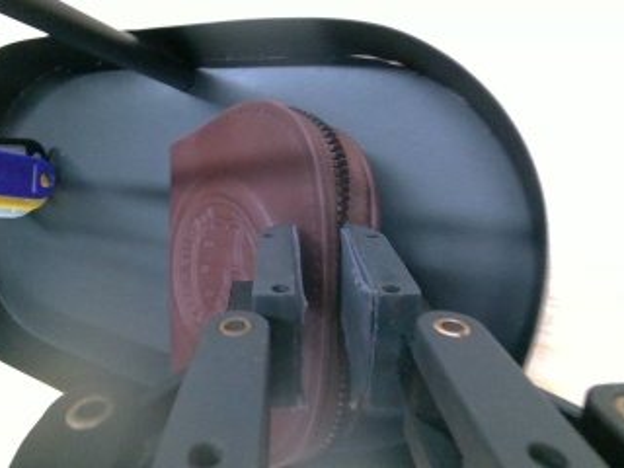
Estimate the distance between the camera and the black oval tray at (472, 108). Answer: 14.2 cm
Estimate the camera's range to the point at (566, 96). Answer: 13.5 cm
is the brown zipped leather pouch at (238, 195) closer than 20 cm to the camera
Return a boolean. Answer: true
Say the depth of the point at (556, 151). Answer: 13.6 cm
